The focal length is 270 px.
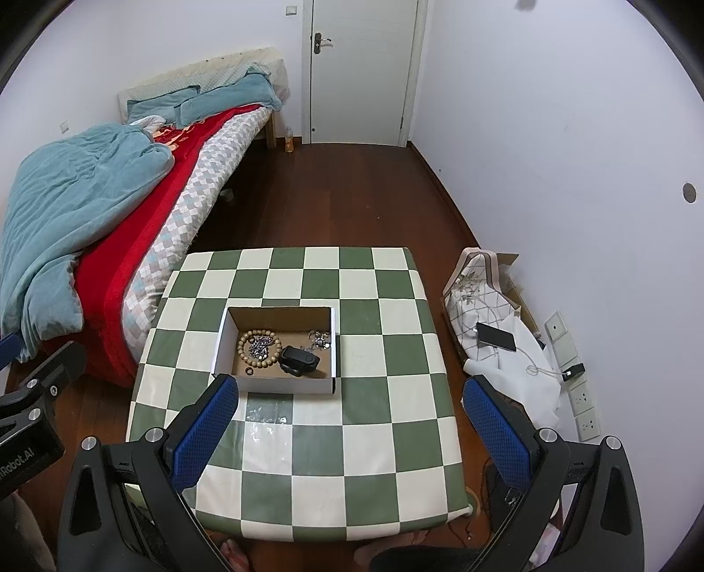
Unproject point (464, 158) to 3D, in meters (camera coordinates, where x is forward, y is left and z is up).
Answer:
(1.268, -0.638, 0.786)

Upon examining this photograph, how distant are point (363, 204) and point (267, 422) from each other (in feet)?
4.57

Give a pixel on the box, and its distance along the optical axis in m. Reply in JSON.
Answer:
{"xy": [281, 384], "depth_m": 0.369}

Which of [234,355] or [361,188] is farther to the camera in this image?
[361,188]

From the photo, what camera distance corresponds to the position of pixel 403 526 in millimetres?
284

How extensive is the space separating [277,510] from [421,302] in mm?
457

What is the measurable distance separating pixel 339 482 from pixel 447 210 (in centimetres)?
162.7

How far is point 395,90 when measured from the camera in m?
1.74

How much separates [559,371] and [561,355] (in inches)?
2.19

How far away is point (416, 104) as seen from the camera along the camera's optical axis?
5.939 feet

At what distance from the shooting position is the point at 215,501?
0.28m

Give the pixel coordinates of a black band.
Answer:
[299, 361]

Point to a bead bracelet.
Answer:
(260, 346)

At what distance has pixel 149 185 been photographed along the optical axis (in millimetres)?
663

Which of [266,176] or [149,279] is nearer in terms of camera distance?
[149,279]

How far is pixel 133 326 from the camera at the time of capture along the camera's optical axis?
454mm

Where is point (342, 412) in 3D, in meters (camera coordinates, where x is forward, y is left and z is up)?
(0.394, 0.012, -0.175)

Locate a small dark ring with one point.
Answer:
[248,372]

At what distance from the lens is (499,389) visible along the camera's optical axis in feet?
2.10

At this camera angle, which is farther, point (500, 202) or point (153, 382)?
point (500, 202)

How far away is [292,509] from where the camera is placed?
294mm
